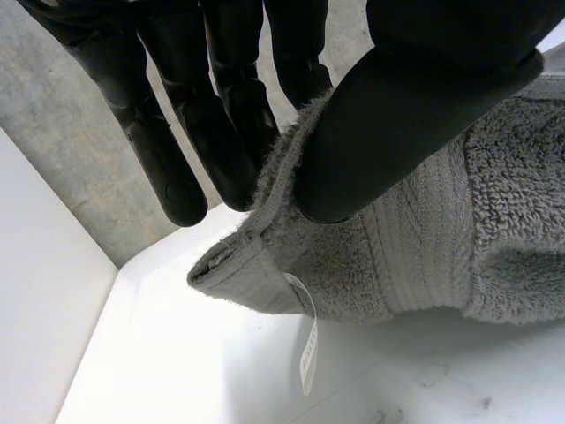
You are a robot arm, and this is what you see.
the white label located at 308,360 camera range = 9.1 in
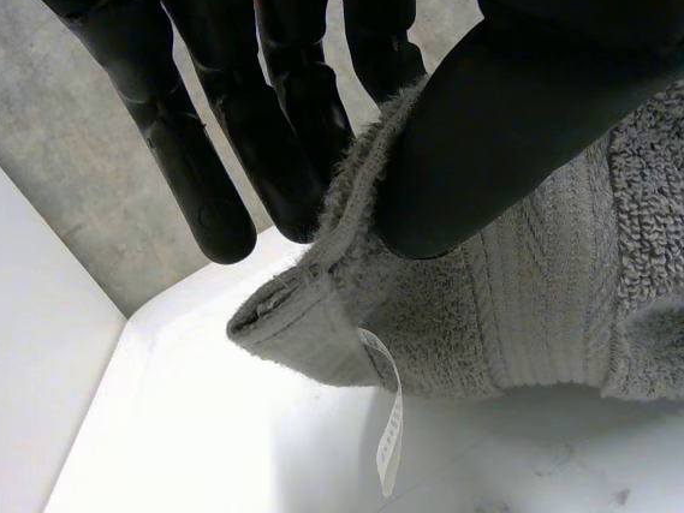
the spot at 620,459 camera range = 6.5 in
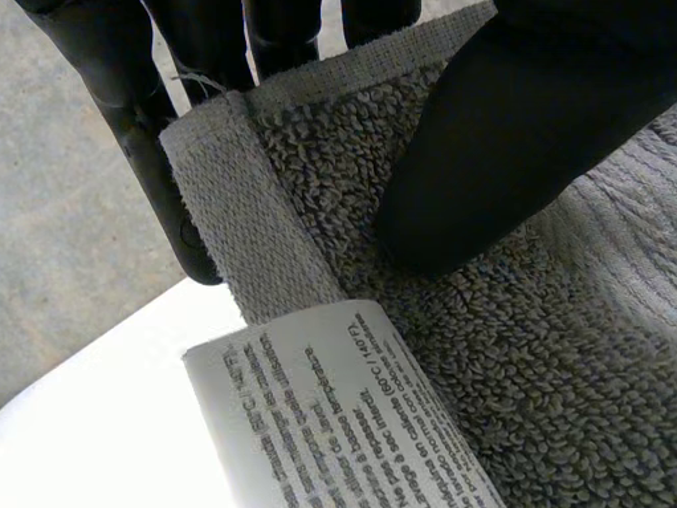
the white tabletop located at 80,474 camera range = 10.8 in
